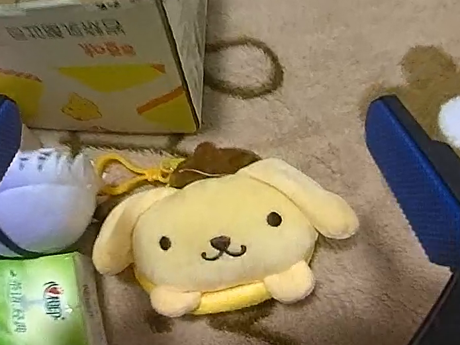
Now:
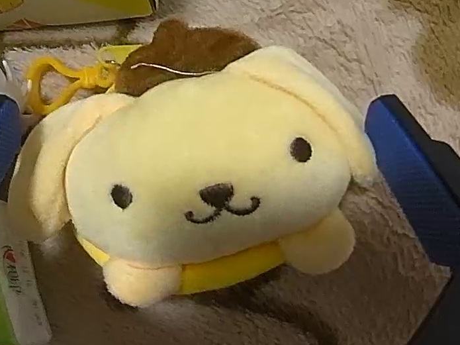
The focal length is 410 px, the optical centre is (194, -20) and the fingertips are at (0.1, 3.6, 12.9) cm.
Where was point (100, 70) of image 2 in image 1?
[160, 172]
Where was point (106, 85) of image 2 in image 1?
[164, 182]
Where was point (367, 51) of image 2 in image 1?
[347, 166]
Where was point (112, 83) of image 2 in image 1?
[168, 181]
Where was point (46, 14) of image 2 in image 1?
[117, 125]
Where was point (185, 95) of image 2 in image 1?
[208, 187]
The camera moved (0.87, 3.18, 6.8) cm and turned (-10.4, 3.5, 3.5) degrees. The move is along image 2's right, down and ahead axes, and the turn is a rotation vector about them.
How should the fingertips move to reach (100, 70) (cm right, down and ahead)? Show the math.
Same point in image 1: (160, 172)
Lens distortion: significant, but it mostly cancels in the depth
With the camera's turn undone = (160, 172) rotated by (10.4, -3.5, -3.5) degrees = (147, 91)
Disparity in x = 147 - 100 = 47 px
Pixels from centre = 147 - 194 = -47 px
Depth = (focal length * move right - pixels from centre * move ahead) / disparity = (410 * 0.87 - (-47) * 6.8) / 47 = (356.7 - (-319.6)) / 47 = 676.3 / 47 = 14.4 cm
Right of the camera ≈ -3.4 cm
Down from the camera ≈ 3.3 cm
Offset = (right, down, depth) - fingertips = (-3.4, 3.3, 14.4) - (0.1, 3.6, 12.9) = (-3.5, -0.3, 1.5) cm
Between the fingers? no
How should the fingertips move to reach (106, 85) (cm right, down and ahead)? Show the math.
Same point in image 1: (164, 182)
Lens distortion: significant, but it mostly cancels in the depth
With the camera's turn undone = (164, 182) rotated by (10.4, -3.5, -3.5) degrees = (151, 99)
Disparity in x = 151 - 106 = 45 px
Pixels from centre = 151 - 194 = -43 px
Depth = (focal length * move right - pixels from centre * move ahead) / disparity = (410 * 0.87 - (-43) * 6.8) / 45 = (356.7 - (-292.4)) / 45 = 649.1 / 45 = 14.4 cm
Right of the camera ≈ -3.2 cm
Down from the camera ≈ 3.9 cm
Offset = (right, down, depth) - fingertips = (-3.2, 3.9, 14.4) - (0.1, 3.6, 12.9) = (-3.3, 0.3, 1.5) cm
Between the fingers? maybe
